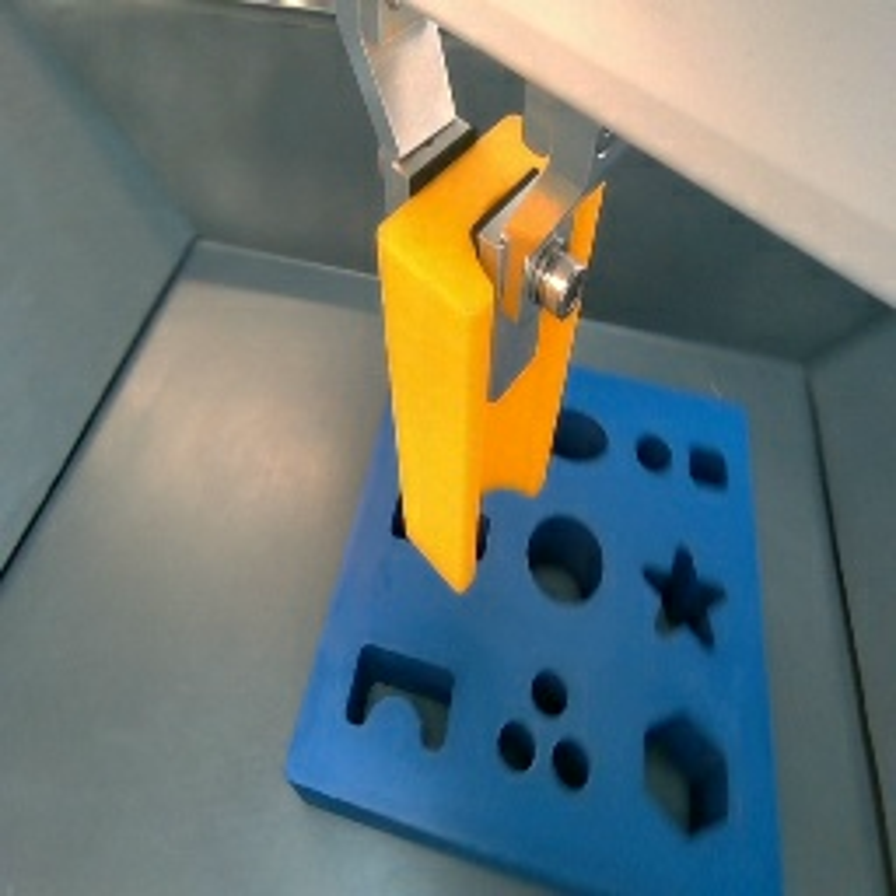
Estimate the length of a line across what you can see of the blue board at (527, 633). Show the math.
Real span ≈ 23.3 cm
Edge pixels: (323, 633), (761, 633)
Apparent span = 761 − 323 = 438 px
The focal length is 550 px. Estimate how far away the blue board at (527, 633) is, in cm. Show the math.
Distance = focal length × real span ÷ apparent span = 550 × 23.3 ÷ 438 = 29.3 cm
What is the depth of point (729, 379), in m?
0.43
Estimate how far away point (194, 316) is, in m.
0.46
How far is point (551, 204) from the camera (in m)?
0.10
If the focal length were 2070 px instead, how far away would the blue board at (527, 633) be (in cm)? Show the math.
Distance = focal length × real span ÷ apparent span = 2070 × 23.3 ÷ 438 = 110.1 cm
